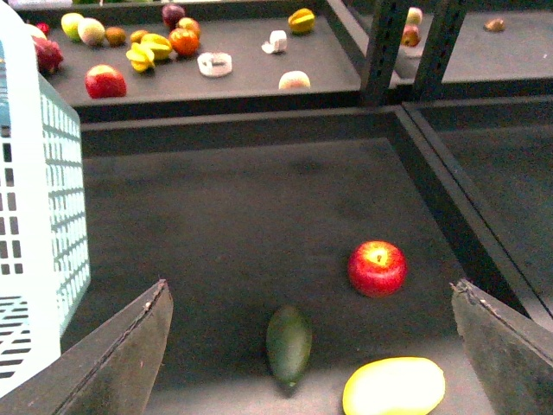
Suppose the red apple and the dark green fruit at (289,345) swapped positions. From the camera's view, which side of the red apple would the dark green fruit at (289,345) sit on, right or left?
right

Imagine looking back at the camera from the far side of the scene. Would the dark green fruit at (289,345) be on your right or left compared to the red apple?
right

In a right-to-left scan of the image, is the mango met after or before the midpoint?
before

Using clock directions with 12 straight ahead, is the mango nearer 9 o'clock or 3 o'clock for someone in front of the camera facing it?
9 o'clock

